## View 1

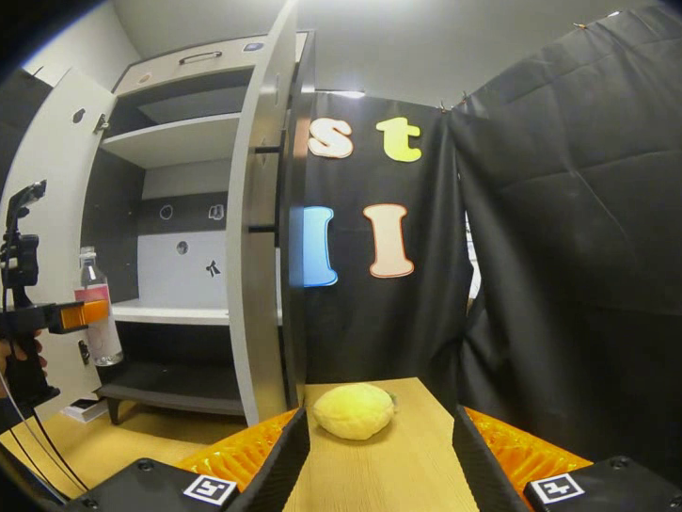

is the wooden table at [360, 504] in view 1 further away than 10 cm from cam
Yes.
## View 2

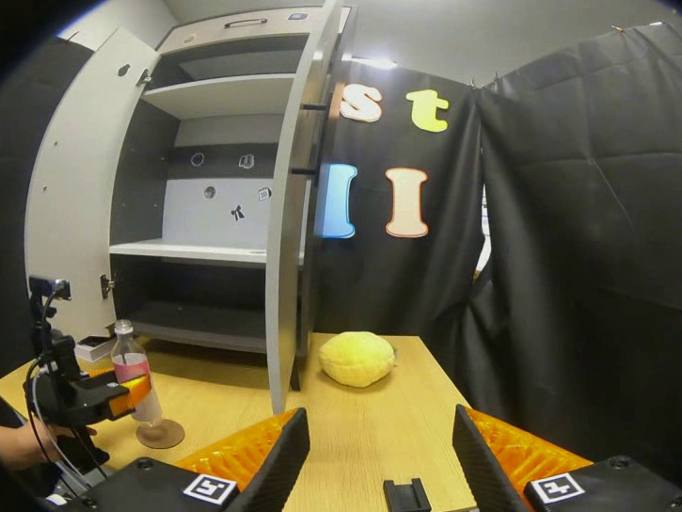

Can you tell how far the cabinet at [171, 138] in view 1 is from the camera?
57.0 cm.
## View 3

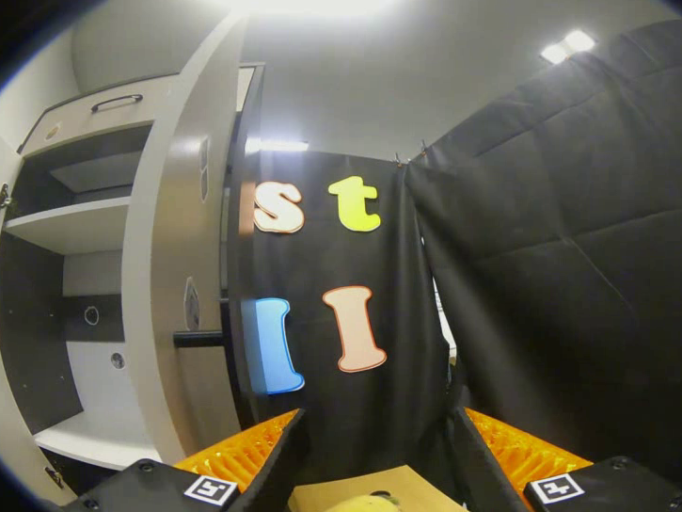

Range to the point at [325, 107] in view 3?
174.9 cm.
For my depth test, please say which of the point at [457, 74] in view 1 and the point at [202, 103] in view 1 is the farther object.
The point at [457, 74] in view 1.
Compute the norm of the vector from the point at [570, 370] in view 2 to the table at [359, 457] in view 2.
60.3 cm.
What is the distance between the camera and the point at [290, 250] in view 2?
41.5 cm.
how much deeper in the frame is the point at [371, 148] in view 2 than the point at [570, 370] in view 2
46.8 cm.
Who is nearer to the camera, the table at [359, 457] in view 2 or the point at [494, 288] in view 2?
The table at [359, 457] in view 2.
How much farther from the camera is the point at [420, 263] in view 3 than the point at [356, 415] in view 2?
45.6 cm.
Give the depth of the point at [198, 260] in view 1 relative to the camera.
73.2 cm.
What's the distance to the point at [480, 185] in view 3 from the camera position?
80.1 cm.
